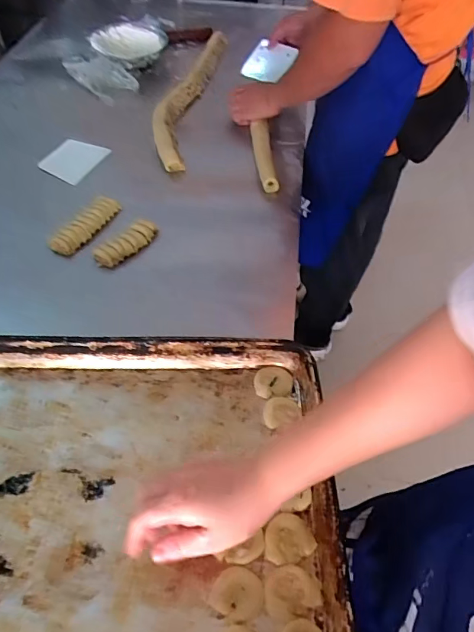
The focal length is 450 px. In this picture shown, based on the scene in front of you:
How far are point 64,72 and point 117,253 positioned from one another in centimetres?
67.2

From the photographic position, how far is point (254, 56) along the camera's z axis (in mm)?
1080

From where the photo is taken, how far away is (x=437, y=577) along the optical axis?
362 millimetres

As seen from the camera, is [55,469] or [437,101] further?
[437,101]

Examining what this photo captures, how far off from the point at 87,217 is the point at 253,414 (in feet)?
1.54

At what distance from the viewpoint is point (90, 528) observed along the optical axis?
46.8 centimetres

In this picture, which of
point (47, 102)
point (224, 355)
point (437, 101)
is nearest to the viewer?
point (224, 355)

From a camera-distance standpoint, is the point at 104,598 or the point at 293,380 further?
the point at 293,380

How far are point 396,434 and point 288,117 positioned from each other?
32.02 inches

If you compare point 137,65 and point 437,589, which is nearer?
point 437,589

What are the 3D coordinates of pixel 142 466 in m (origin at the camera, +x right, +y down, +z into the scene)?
(-0.107, 0.171, 0.510)

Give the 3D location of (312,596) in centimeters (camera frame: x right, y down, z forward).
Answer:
(7.3, 26.8, 42.9)

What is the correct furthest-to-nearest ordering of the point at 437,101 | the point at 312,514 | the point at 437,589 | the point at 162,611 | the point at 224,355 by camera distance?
1. the point at 437,101
2. the point at 224,355
3. the point at 312,514
4. the point at 162,611
5. the point at 437,589

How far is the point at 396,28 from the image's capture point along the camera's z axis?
694 mm

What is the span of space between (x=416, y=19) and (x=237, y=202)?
0.41 m

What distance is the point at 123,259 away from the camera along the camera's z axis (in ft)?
2.46

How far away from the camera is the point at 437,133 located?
893 millimetres

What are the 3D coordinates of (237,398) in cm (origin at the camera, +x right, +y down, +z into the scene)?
(0.0, 10.4, 56.4)

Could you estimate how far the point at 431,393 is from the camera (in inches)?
13.77

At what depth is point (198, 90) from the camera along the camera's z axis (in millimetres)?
1134

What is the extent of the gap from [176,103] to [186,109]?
1.10 inches

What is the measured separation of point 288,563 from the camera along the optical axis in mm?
444

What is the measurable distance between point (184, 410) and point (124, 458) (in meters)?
0.09
